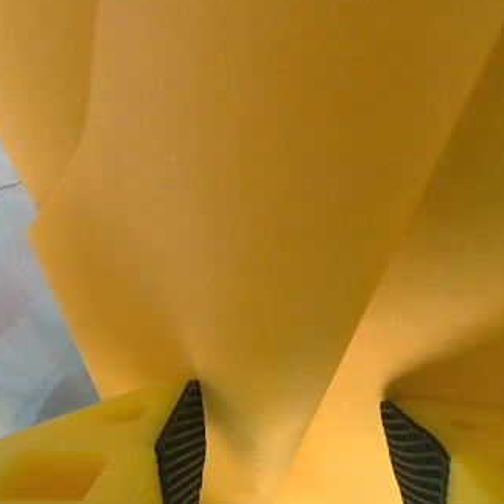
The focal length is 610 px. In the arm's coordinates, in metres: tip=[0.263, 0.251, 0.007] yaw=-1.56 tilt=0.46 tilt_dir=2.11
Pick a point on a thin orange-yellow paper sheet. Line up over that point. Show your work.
Thin orange-yellow paper sheet: at (318, 115)
Where the gripper would land: (308, 400)
Offset right in the picture ≈ 0.002 m
Offset up in the picture ≈ 0.052 m
Picture right, in the arm's axes = (cos(yaw), sin(yaw)) = (cos(-1.56), sin(-1.56)) = (0.011, -1.000)
Picture up, in the arm's axes = (-sin(yaw), cos(yaw)) = (1.000, 0.011)
Move = offset right * picture right + offset up * picture up = 0.002 * (0.011, -1.000) + 0.052 * (1.000, 0.011) = (0.052, -0.001) m
Target = tip + move = (0.263, 0.251) + (0.052, -0.001) = (0.315, 0.250) m
Distance to move = sqrt(0.052^2 + (-0.001)^2) = 0.052 m
Lined up to begin with (within 0.02 m)? 0.052 >= 0.02, so no
